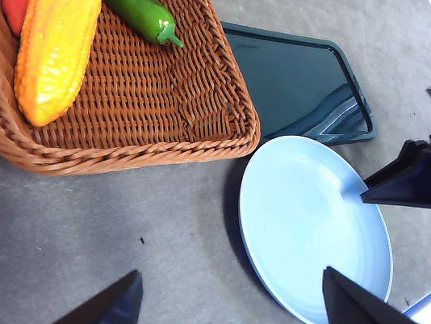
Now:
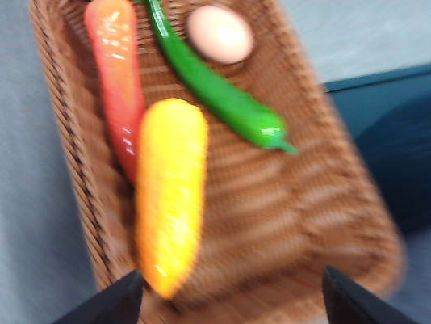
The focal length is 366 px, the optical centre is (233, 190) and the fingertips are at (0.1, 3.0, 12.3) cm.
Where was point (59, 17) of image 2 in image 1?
out of view
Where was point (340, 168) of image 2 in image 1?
[219, 64]
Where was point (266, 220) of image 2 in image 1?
[149, 106]
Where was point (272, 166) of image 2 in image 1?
[161, 64]
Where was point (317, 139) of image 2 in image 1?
[203, 40]
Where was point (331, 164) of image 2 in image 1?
[212, 61]
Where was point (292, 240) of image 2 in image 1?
[171, 126]
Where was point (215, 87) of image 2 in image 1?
out of view
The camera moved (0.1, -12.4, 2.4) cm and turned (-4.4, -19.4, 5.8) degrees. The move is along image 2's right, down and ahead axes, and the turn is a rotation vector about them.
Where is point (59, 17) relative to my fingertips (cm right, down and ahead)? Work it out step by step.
In image 1: out of view, so can't triangulate
Depth by eye ~ 28.0 cm
Right of the camera = (x - centre x) * depth / focal length = (59 - 233) * 28.0 / 366 = -13.3 cm
Down from the camera = (y - centre y) * depth / focal length = (17 - 190) * 28.0 / 366 = -13.2 cm
Offset = (right, down, depth) - fingertips = (-13.3, -13.2, 28.0) - (0.1, 3.0, 12.3) = (-13.4, -16.2, 15.7) cm
If I closed now, would that point be between the fingertips? no
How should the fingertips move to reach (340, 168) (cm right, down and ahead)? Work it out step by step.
In image 1: (219, 64)
Lens distortion: small
With the camera's turn undone = (219, 64) rotated by (4.4, 19.4, -5.8) degrees = (332, 21)
Shift in y = 21 - 168 = -147 px
Pixels from centre = 21 - 190 = -169 px
Depth = (focal length * move down - pixels from centre * move ahead) / shift = (366 * (-12.4) - (-169) * 2.4) / (-147) = (-4538.4 - (-405.6)) / (-147) = -4132.8 / (-147) = 28.1 cm
Right of the camera = (x - centre x) * depth / focal length = (340 - 233) * 28.1 / 366 = 8.2 cm
Down from the camera = (y - centre y) * depth / focal length = (168 - 190) * 28.1 / 366 = -1.7 cm
Offset = (right, down, depth) - fingertips = (8.2, -1.7, 28.1) - (0.1, 3.0, 12.3) = (8.1, -4.7, 15.8) cm
If I closed now, would that point be between the fingertips? no
